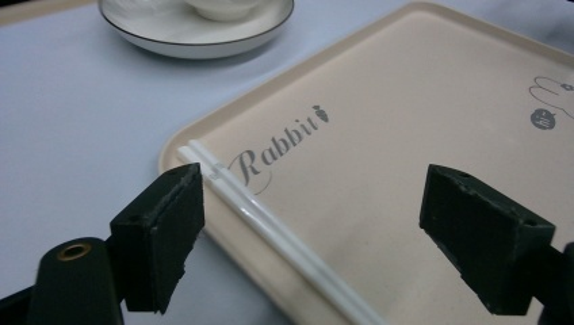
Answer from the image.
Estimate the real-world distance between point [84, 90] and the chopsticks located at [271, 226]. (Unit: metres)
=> It comes to 0.20 metres.
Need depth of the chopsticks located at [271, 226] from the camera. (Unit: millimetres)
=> The chopsticks located at [271, 226] sits about 176 millimetres away.
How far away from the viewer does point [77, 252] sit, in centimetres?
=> That's 6 centimetres.
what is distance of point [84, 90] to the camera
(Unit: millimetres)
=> Approximately 240 millimetres.
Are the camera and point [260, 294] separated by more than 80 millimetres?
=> yes
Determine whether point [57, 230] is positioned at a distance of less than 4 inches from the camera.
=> no
